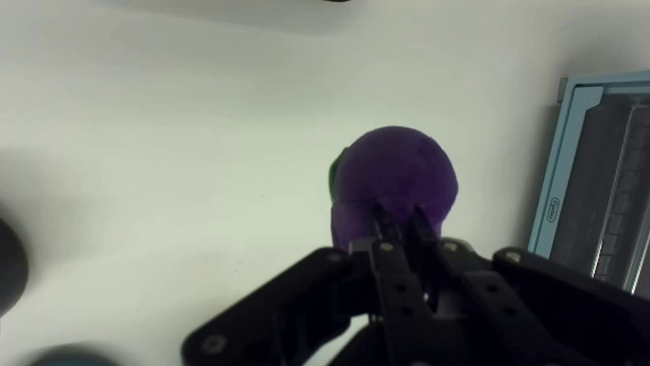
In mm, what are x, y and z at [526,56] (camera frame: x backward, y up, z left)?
(-390, 134, -209)

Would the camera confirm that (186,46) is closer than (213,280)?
Yes

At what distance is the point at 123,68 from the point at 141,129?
0.050 m

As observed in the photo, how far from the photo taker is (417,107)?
373 mm

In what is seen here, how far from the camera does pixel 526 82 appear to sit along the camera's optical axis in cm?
39.6

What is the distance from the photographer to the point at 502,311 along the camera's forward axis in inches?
3.51

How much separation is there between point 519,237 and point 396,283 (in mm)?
402

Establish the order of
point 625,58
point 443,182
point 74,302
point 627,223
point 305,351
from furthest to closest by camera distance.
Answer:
point 625,58, point 627,223, point 74,302, point 443,182, point 305,351

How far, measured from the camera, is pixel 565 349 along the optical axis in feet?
0.247

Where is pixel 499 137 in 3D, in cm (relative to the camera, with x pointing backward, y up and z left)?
(-40.3, 5.1, -18.7)

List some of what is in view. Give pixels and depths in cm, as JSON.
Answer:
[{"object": "toy", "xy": [398, 165], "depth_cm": 16.6}]

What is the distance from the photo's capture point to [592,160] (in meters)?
0.357

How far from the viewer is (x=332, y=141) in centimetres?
36.0

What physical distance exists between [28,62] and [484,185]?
435 millimetres

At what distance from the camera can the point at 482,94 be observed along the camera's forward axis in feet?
1.268

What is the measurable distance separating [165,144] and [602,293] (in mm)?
318

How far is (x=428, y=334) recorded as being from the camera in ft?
0.264

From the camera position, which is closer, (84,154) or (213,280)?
(84,154)
